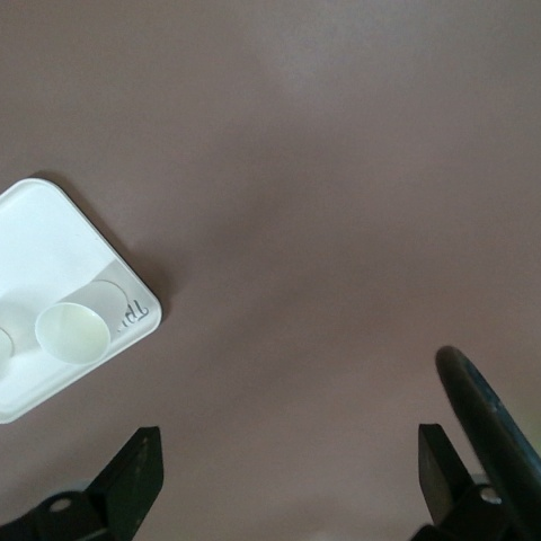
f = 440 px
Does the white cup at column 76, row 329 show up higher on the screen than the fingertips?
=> yes
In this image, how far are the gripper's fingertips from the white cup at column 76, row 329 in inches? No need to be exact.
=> 16
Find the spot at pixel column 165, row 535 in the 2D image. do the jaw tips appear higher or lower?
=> higher
